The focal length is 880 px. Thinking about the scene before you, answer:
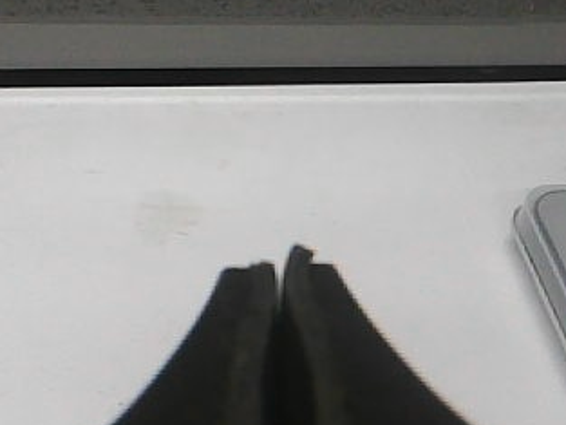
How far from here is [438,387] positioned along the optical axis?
44.1 cm

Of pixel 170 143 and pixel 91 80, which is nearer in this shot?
pixel 170 143

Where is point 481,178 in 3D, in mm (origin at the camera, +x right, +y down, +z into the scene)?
(124, -22, 557)

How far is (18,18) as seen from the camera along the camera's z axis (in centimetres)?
55.9

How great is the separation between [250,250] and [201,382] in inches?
15.98

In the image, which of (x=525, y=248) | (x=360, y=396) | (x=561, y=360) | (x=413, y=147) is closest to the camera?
(x=360, y=396)

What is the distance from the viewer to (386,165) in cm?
55.9

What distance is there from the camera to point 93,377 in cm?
42.8

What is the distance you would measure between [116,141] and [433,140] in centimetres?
20.5

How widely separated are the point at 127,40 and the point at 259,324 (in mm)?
508

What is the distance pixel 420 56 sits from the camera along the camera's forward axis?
2.044ft

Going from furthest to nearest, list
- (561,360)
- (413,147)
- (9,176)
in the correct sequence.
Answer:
(413,147) > (9,176) > (561,360)

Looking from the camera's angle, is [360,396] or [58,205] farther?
[58,205]

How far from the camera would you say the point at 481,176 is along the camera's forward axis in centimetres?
55.8

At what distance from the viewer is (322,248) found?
1.647 ft

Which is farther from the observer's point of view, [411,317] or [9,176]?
[9,176]

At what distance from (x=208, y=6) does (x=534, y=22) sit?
22.9 centimetres

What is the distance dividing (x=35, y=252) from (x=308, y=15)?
23.2 cm

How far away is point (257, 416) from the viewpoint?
0.088 metres

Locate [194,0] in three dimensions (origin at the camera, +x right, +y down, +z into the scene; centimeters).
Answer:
(-5.7, -13.6, 55.9)

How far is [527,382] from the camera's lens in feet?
1.461

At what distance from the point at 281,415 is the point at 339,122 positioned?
487 millimetres

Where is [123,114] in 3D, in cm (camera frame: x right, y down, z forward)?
(-10.5, -6.4, 57.9)
